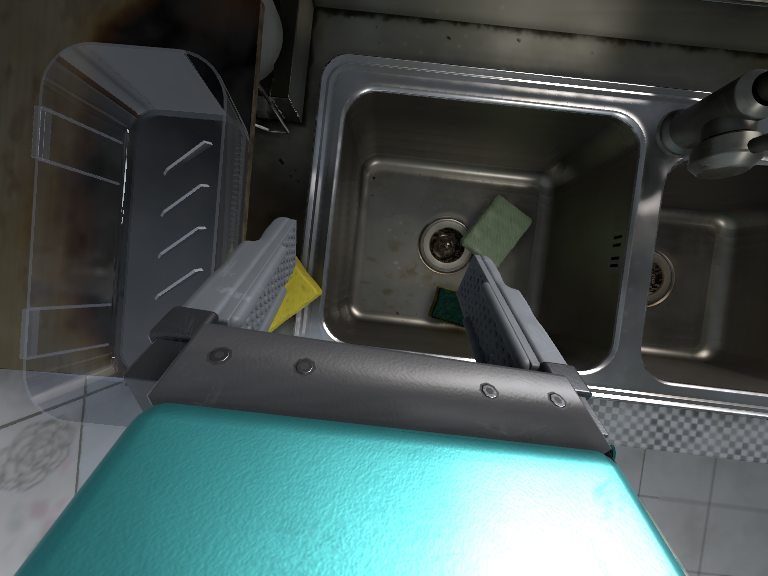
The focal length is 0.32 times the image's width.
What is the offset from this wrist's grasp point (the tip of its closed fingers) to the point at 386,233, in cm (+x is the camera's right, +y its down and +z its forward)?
(0.5, -9.3, 39.5)

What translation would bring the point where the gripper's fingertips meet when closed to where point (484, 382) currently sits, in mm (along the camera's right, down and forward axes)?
(25, 39, -86)

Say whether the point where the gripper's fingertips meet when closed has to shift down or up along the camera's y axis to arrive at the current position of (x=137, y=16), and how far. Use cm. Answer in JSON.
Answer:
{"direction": "up", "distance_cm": 18.6}

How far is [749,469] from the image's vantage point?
1159 mm

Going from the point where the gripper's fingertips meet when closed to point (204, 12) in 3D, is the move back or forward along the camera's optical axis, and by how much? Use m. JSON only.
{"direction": "forward", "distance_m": 0.050}

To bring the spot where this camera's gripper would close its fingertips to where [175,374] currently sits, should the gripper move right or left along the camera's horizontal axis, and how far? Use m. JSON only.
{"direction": "left", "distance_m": 0.040}

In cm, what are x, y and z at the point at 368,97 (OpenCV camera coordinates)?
(-2.1, -25.6, 36.9)

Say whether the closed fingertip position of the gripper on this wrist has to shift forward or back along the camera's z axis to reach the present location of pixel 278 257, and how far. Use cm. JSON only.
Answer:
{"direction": "back", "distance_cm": 4.2}

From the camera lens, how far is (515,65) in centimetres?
35.3

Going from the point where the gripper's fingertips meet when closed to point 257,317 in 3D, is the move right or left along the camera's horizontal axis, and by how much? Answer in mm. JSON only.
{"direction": "left", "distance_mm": 47}

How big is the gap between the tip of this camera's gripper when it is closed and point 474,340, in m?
0.064

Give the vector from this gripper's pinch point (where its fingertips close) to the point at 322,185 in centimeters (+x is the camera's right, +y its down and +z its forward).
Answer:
(-8.0, -11.9, 20.7)

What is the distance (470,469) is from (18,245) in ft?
1.121

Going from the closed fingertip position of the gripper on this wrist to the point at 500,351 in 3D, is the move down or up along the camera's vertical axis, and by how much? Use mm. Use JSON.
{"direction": "down", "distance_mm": 41}

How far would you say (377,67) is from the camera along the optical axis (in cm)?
35.3

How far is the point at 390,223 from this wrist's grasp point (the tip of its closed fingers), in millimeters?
410

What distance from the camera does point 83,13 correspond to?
0.204 m

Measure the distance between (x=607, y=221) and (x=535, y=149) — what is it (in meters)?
0.162

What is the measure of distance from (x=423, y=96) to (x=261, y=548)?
1.433 ft

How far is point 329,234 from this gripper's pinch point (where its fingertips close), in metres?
0.228
